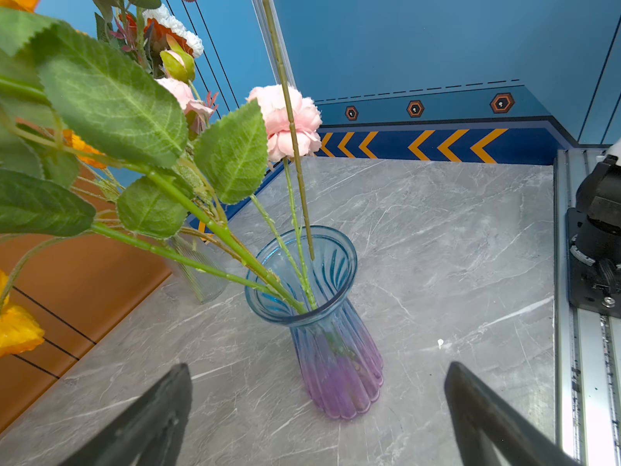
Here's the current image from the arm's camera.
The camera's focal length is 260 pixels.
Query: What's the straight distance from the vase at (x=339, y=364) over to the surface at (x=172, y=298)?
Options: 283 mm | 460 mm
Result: 460 mm
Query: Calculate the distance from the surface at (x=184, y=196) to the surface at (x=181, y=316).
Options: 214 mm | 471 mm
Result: 471 mm
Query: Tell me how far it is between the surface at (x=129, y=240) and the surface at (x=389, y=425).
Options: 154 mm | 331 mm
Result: 331 mm
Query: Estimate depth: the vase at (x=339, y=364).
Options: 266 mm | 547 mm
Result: 266 mm
